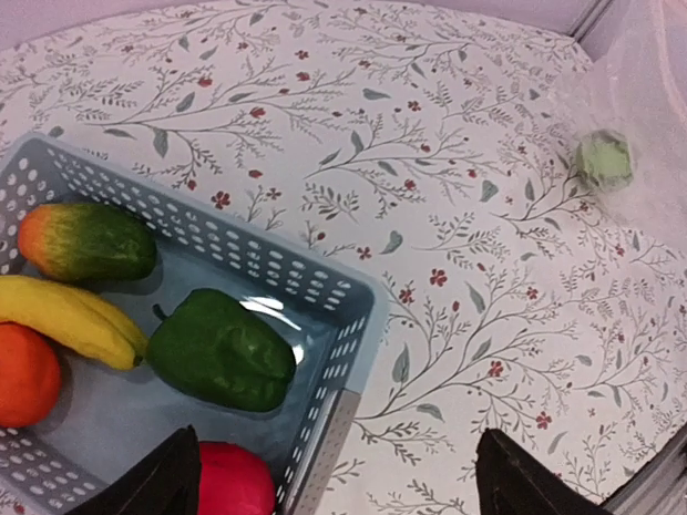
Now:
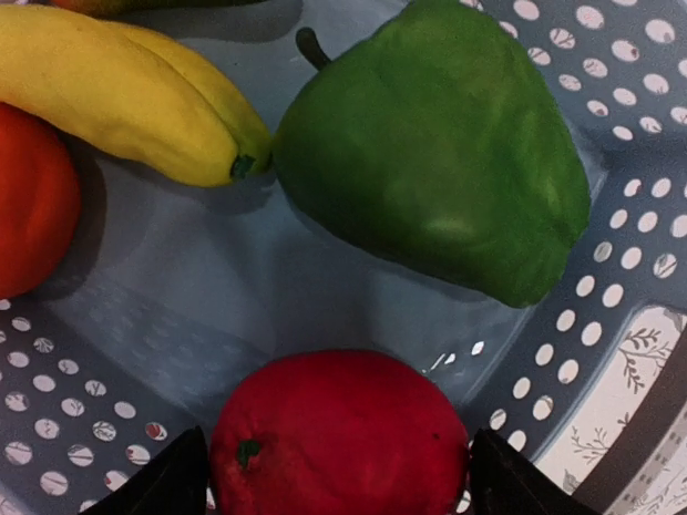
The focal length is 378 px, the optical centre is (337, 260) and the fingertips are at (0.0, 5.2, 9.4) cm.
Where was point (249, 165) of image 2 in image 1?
[141, 360]
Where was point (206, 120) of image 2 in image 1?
[122, 341]
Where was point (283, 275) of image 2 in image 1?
[166, 413]
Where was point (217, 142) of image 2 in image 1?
[127, 350]
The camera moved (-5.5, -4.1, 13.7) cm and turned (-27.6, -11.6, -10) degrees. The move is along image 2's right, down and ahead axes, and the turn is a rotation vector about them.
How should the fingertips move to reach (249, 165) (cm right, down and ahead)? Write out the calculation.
Match in image 1: (141, 360)
Lens distortion: too large to triangulate
Depth: about 9.7 cm
Right of the camera: about -2.4 cm
Down from the camera: about -2.5 cm
From the fingertips = (right, down, depth) - fingertips = (-2.4, -2.5, 9.7) - (0.0, 5.2, 9.4) = (-2.4, -7.7, 0.3) cm
Would the fingertips close on that exact spot? no
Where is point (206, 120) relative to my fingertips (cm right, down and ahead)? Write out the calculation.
Match in image 1: (122, 341)
Lens distortion: too large to triangulate
Depth: about 8.5 cm
Right of the camera: about -3.2 cm
Down from the camera: about -3.5 cm
From the fingertips = (right, down, depth) - fingertips = (-3.2, -3.5, 8.5) - (0.0, 5.2, 9.4) = (-3.2, -8.7, -0.9) cm
Would the fingertips close on that exact spot? no
